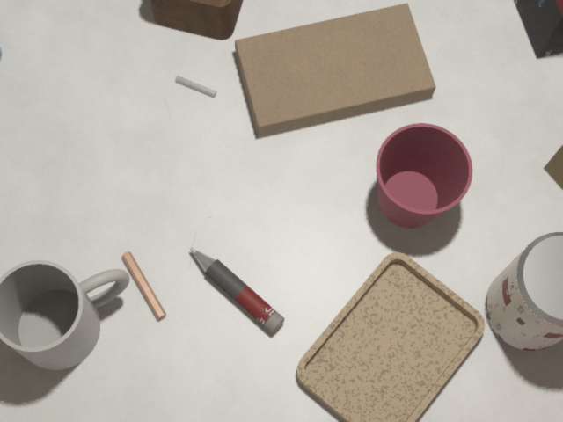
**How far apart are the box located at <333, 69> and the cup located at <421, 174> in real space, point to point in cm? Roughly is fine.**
around 12 cm

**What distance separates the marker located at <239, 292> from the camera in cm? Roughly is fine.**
around 80 cm

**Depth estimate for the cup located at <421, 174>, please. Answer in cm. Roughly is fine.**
around 85 cm

